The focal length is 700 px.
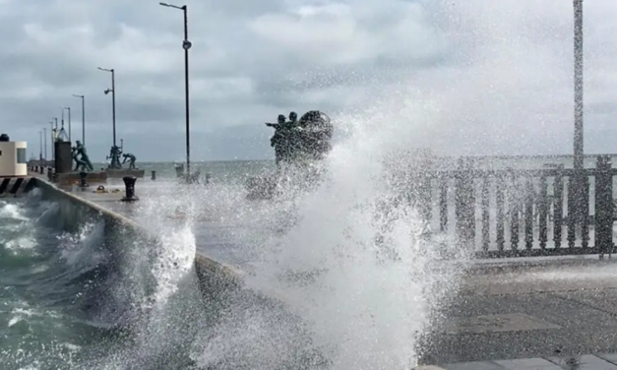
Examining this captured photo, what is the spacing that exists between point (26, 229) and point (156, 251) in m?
18.5

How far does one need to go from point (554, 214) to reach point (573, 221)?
1.06 feet

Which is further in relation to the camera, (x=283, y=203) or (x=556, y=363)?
(x=283, y=203)

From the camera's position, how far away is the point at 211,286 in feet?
25.9

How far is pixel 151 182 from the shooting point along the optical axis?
40.9 metres

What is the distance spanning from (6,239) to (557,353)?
22119 mm

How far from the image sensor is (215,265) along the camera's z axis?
8.12m

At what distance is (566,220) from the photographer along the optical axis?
9.00 m

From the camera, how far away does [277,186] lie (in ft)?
64.7

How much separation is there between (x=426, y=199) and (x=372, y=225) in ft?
6.21

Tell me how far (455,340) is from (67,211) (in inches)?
944

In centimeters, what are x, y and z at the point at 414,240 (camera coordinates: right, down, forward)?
(103, 54, 678)

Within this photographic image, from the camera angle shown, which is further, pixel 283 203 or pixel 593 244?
pixel 283 203

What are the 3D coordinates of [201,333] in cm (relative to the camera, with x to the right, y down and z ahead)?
(-109, 151, 716)

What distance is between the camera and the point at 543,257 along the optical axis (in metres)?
8.93

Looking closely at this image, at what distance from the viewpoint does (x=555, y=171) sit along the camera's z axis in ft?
27.7

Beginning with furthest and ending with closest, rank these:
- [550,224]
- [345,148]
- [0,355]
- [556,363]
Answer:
[550,224] > [0,355] > [345,148] > [556,363]

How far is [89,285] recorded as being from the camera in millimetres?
14648

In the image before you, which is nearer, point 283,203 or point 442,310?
point 442,310

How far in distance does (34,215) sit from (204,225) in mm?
23013

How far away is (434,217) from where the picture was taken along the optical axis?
970 centimetres

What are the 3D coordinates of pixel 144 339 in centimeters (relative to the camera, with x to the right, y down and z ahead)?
(-200, 189, 856)

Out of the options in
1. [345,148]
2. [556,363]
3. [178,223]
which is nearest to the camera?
[556,363]
